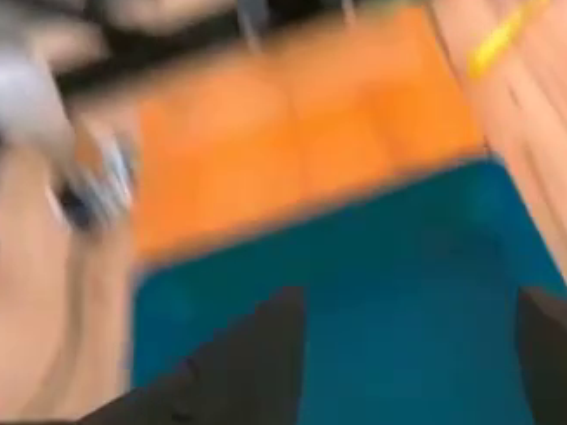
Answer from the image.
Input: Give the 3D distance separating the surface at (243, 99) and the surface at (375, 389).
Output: My estimate is 32.7 cm.
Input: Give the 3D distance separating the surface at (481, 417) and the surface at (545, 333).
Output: My estimate is 25.9 cm.
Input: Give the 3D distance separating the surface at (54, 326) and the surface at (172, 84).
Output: My estimate is 28.2 cm.
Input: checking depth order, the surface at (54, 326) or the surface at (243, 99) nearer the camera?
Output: Should be the surface at (54, 326).
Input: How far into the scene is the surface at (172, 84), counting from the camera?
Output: The camera is 62.9 cm from the surface at (172, 84).
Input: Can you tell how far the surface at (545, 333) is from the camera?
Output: That's 8.5 cm.
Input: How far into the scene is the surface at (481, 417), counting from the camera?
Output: About 31.3 cm.
